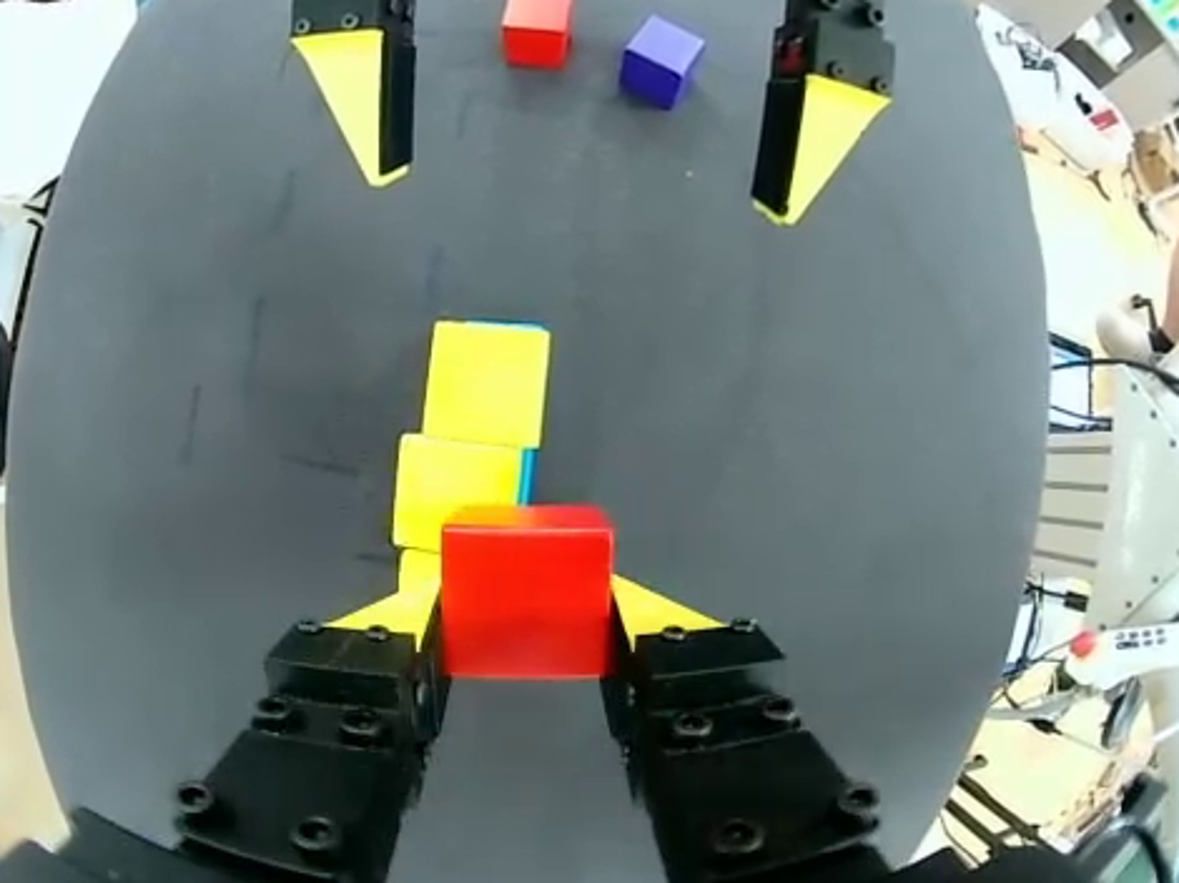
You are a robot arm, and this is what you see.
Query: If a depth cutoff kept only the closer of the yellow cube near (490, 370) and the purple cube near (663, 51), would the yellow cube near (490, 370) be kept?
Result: Yes
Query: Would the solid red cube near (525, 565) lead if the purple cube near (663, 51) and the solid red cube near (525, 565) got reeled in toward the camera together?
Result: Yes
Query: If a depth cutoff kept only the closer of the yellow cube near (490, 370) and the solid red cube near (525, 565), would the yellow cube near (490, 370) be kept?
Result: No
